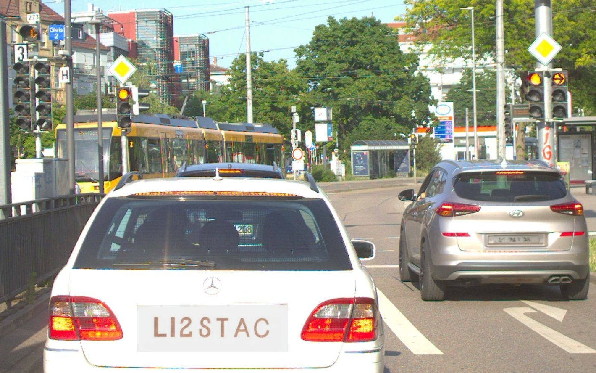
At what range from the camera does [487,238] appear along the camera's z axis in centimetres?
1582

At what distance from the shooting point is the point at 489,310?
15.7m

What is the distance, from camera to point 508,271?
51.8 feet

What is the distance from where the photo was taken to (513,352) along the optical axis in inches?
478

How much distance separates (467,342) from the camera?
12937 millimetres

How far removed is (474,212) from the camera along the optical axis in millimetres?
15919

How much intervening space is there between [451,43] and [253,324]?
70.0 metres

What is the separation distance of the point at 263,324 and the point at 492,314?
28.0 feet

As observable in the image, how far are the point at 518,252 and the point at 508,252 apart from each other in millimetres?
105

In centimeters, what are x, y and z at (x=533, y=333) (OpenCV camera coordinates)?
(221, 137, 1354)

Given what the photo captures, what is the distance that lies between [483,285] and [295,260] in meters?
9.73

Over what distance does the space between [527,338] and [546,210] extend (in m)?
3.00

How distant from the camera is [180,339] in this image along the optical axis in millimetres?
6851

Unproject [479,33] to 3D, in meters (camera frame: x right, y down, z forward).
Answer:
(9.33, -7.83, 74.40)

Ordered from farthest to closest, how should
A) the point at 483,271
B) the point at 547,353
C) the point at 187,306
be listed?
the point at 483,271
the point at 547,353
the point at 187,306

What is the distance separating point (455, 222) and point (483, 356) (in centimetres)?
423

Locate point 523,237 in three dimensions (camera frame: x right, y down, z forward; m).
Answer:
(2.50, 0.57, 16.01)

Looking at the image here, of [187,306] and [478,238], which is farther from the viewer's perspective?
[478,238]

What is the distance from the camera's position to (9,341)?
11567mm

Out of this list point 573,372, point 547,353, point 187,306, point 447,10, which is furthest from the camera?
point 447,10

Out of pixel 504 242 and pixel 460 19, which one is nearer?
pixel 504 242

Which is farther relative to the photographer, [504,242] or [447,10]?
[447,10]

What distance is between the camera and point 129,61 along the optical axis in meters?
28.2
